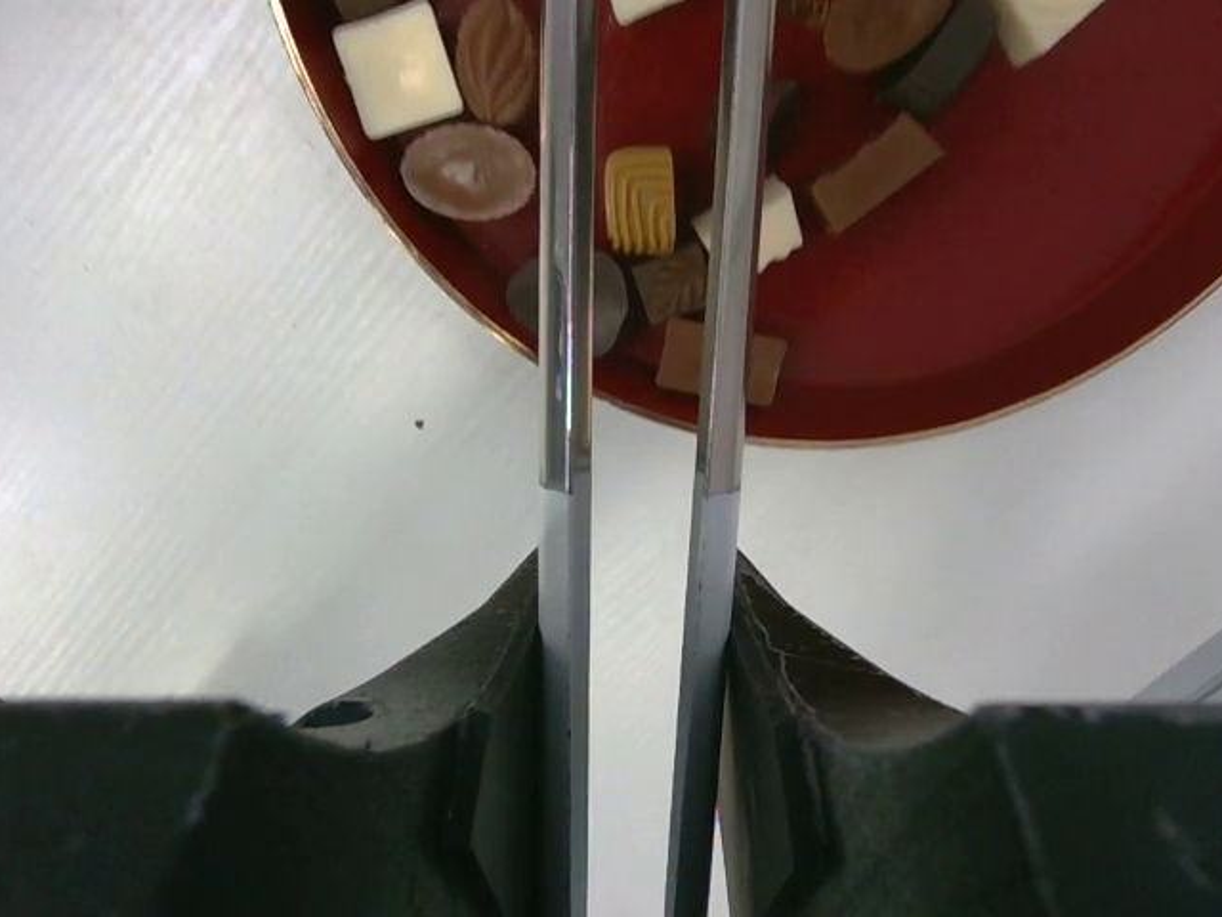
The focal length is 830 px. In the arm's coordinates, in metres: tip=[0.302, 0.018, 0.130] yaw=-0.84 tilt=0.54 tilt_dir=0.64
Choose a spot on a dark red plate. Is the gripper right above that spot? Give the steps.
Dark red plate: pixel (1138, 151)
Going straight down, the gripper lands at: (619, 402)
Error right in the image ≈ 0.157 m
Error up in the image ≈ 0.070 m
Image right, in the arm's axes = (cos(yaw), sin(yaw)) = (cos(-0.84), sin(-0.84)) = (0.667, -0.745)
Image up, in the arm's axes = (-sin(yaw), cos(yaw)) = (0.745, 0.667)
Move = error right · image right + error up · image up = 0.157 · (0.667, -0.745) + 0.070 · (0.745, 0.667) = (0.157, -0.070) m
Goal = tip + move = (0.302, 0.018) + (0.157, -0.070) = (0.459, -0.052) m
Distance to move = √(0.157² + (-0.070)²) = 0.172 m
Lined up (within 0.02 m)? 0.172 ≥ 0.02, so no
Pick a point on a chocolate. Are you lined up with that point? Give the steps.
Chocolate: pixel (464, 163)
Going straight down, the gripper lands at: (619, 402)
Error right in the image ≈ -0.042 m
Error up in the image ≈ 0.066 m
Image right, in the arm's axes = (cos(yaw), sin(yaw)) = (cos(-0.84), sin(-0.84)) = (0.667, -0.745)
Image up, in the arm's axes = (-sin(yaw), cos(yaw)) = (0.745, 0.667)
Move = error right · image right + error up · image up = -0.042 · (0.667, -0.745) + 0.066 · (0.745, 0.667) = (0.021, 0.075) m
Goal = tip + move = (0.302, 0.018) + (0.021, 0.075) = (0.323, 0.093) m
Distance to move = √(0.021² + 0.075²) = 0.078 m
Lined up (within 0.02 m)? 0.078 ≥ 0.02, so no
